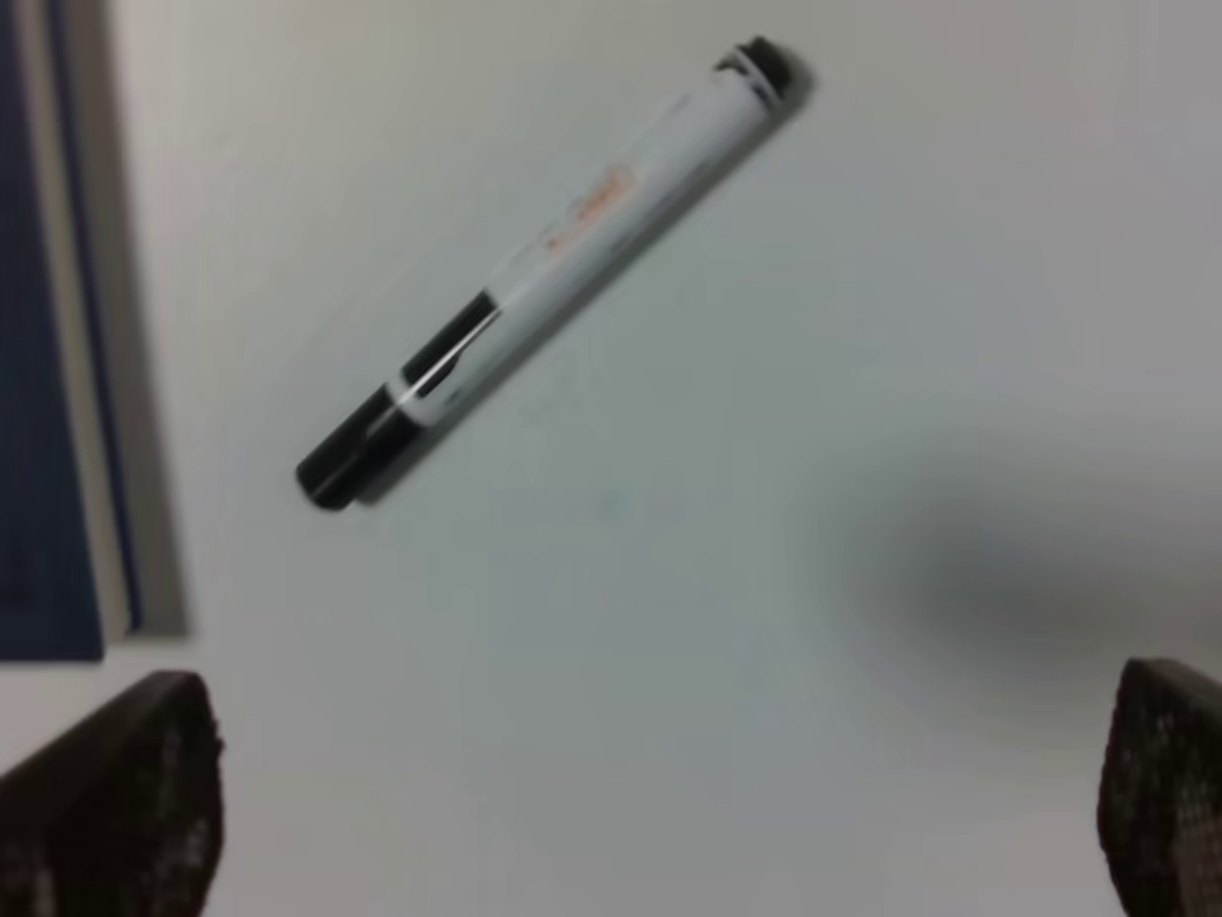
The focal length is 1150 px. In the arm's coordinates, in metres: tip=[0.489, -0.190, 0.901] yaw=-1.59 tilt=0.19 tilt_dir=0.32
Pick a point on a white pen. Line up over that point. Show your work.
White pen: pixel (711, 123)
Where the gripper would land: (666, 454)
Gap right in the image ≈ 0.010 m
Gap up in the image ≈ 0.074 m
Image right, in the arm's axes = (cos(yaw), sin(yaw)) = (cos(-1.59), sin(-1.59)) = (-0.019, -1.000)
Image up, in the arm's axes = (-sin(yaw), cos(yaw)) = (1.000, -0.019)
Move = gap right × image right + gap up × image up = 0.010 × (-0.019, -1.000) + 0.074 × (1.000, -0.019) = (0.074, -0.011) m
New position = tip + move = (0.489, -0.190) + (0.074, -0.011) = (0.563, -0.201) m
Length of the move = √(0.074² + (-0.011)²) = 0.075 m
Lined up before the move (within 0.02 m)? 0.075 ≥ 0.02, so no
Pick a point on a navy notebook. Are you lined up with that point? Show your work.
Navy notebook: pixel (69, 591)
Where the gripper would land: (666, 454)
Gap right in the image ≈ -0.137 m
Gap up in the image ≈ -0.030 m
Image right, in the arm's axes = (cos(yaw), sin(yaw)) = (cos(-1.59), sin(-1.59)) = (-0.019, -1.000)
Image up, in the arm's axes = (-sin(yaw), cos(yaw)) = (1.000, -0.019)
Move = gap right × image right + gap up × image up = -0.137 × (-0.019, -1.000) + (-0.030) × (1.000, -0.019) = (-0.027, 0.138) m
New position = tip + move = (0.489, -0.190) + (-0.027, 0.138) = (0.462, -0.052) m
Length of the move = √((-0.027)² + 0.138²) = 0.141 m
Lined up (within 0.02 m)? 0.141 ≥ 0.02, so no
